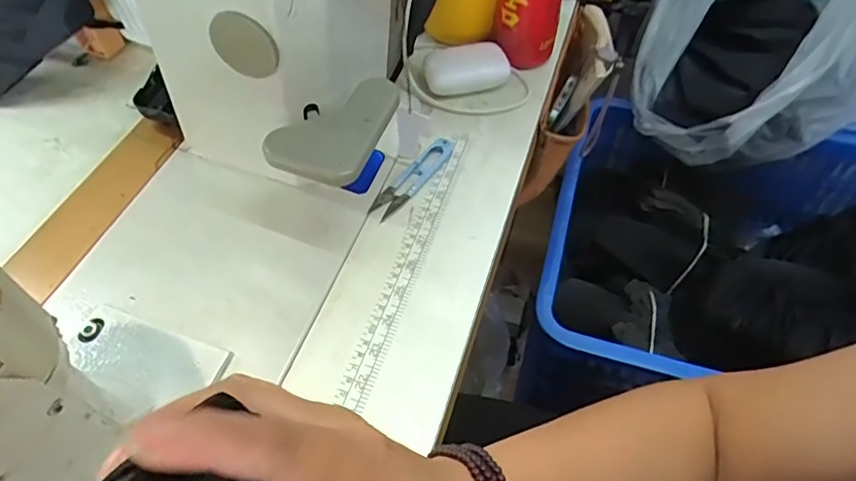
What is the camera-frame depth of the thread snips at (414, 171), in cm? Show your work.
Edges: (368, 215), (447, 138)
Real span across the line of sight ~ 9.6 cm
Span in pixels = sqrt((447 - 368)**2 + (215 - 138)**2) = 110 px
Focal length ~ 550 px
Distance = focal length * real span / span in pixels = 550 * 9.6 / 110 = 48.0 cm
